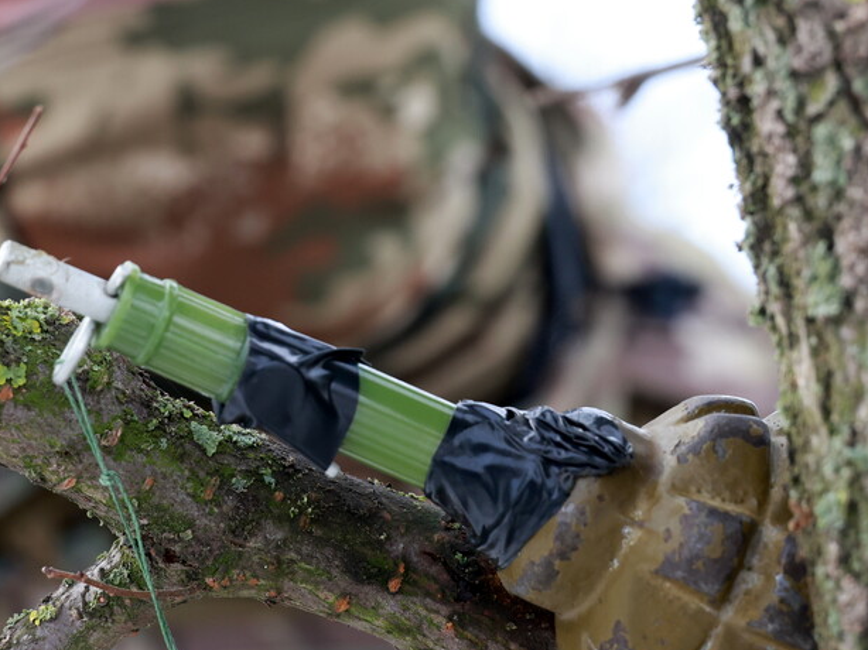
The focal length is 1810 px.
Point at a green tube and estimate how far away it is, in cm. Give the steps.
Position in the image: (219, 362)
Edges: (118, 307), (440, 442)
Apparent size = √((440 - 118)² + (442 - 307)²) = 349 px
Physical size ≈ 5.0 cm
Distance = focal length · physical size / apparent size = 1810 · 5.0 / 349 = 25.9 cm
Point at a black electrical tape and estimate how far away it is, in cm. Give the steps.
Position in the image: (519, 468)
Edges: (436, 502), (625, 426)
Apparent size = √((625 - 436)² + (502 - 426)²) = 204 px
Physical size ≈ 3.0 cm
Distance = focal length · physical size / apparent size = 1810 · 3.0 / 204 = 26.6 cm
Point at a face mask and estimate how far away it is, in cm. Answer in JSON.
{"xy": [257, 136], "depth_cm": 63.3}
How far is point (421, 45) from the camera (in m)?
0.65
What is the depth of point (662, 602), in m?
0.26
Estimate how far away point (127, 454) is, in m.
0.28
